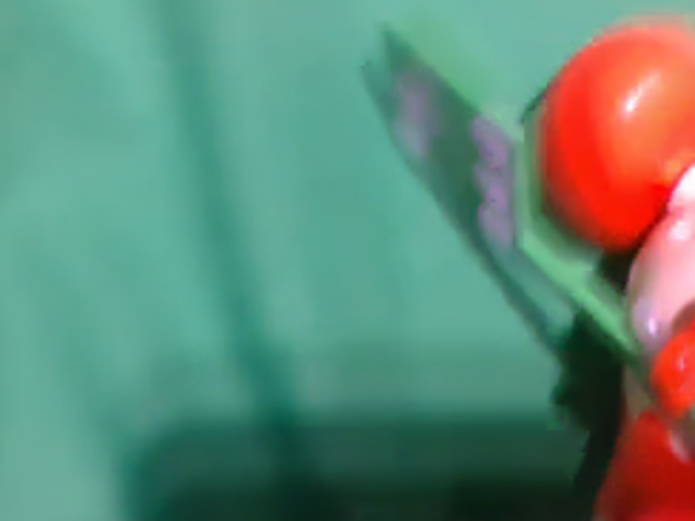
[request] Depth reading at the spot located at (477, 192) in millimeters?
[reply] 263 millimeters
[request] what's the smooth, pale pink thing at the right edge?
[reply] a shiny rounded object, partly cut off
[request] From this vantage point, how far off is pixel (197, 374) in millimeters?
[reply] 273 millimeters
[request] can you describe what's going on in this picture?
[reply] it's a blurry close-up with a cluster of glossy, rounded things along the right side, and a thin pointed piece with purplish patches sticking out to the left. most of the rest is a plain green background, with a dark shadowy area along the bottom.
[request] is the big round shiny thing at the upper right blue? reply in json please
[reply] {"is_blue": false, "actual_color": "red"}
